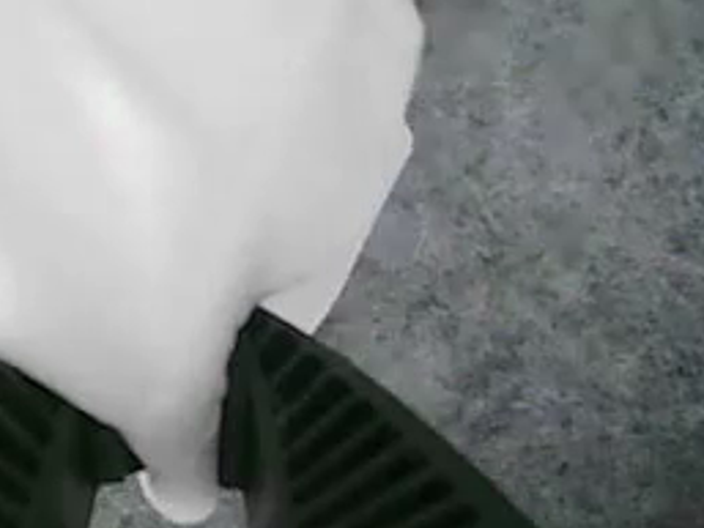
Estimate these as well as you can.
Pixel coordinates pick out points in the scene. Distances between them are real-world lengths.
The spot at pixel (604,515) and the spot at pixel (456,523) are sixteen centimetres apart.
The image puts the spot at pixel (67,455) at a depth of eleven centimetres.
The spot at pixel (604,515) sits twenty-five centimetres from the camera.
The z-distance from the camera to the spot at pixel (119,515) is twenty-four centimetres.
